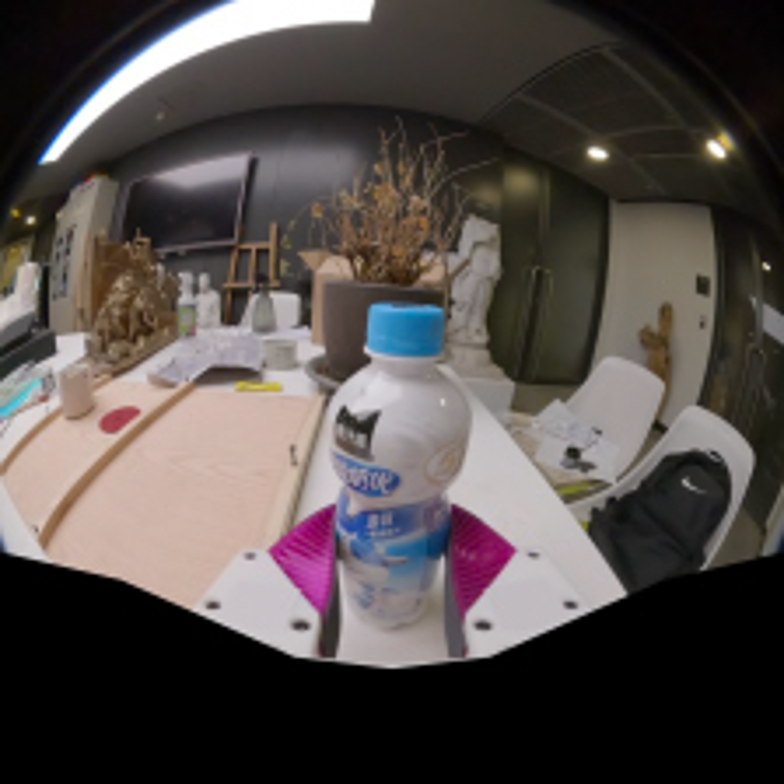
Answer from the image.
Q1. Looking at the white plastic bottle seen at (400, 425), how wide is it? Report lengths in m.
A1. 0.042 meters

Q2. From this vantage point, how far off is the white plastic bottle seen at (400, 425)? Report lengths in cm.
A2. 9.3 centimeters

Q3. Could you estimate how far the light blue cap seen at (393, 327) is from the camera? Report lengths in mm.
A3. 94 millimeters

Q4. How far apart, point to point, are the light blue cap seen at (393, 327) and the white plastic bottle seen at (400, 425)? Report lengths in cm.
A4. 3.0 centimeters

